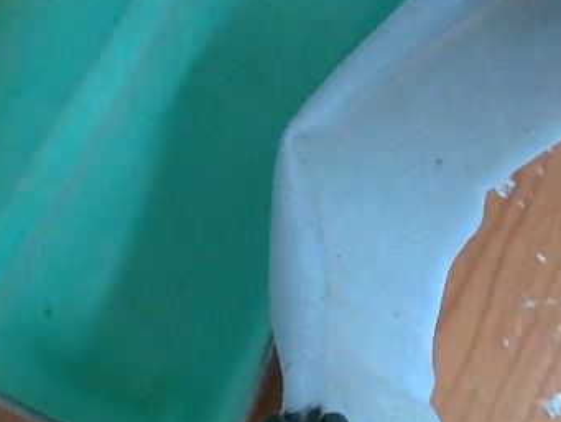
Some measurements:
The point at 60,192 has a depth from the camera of 15.5 cm.
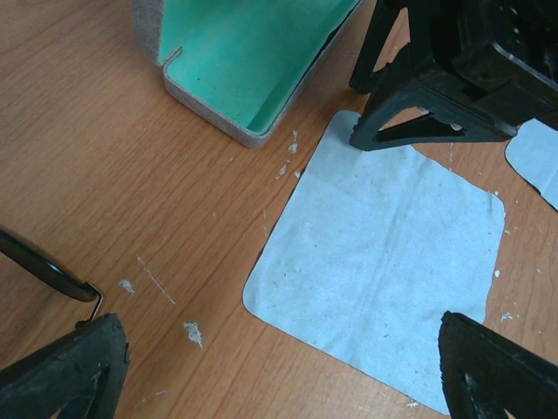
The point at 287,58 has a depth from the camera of 21.7 cm.
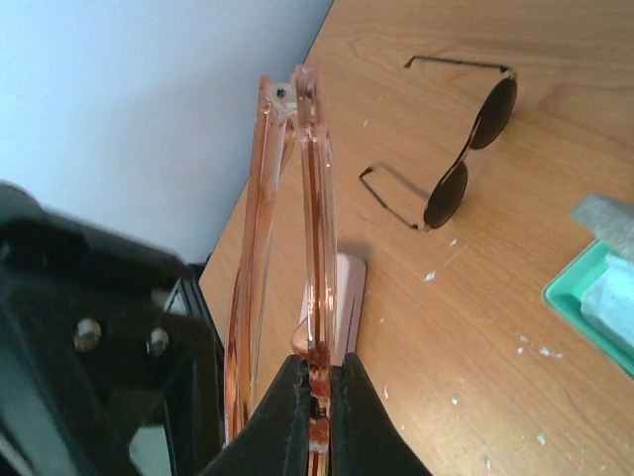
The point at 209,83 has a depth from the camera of 65.4 cm.
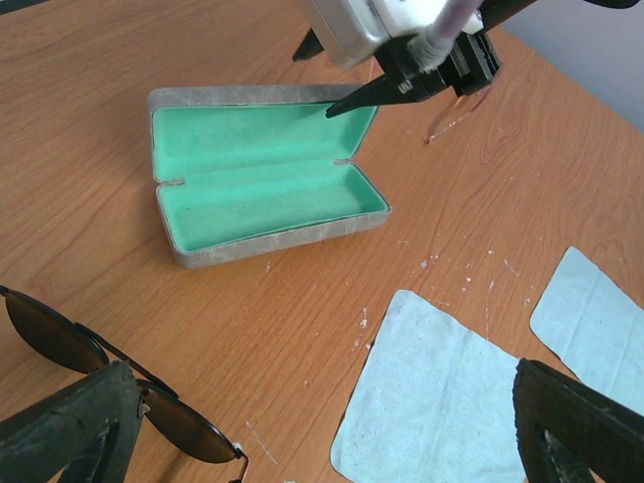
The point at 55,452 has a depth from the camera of 6.7 cm.
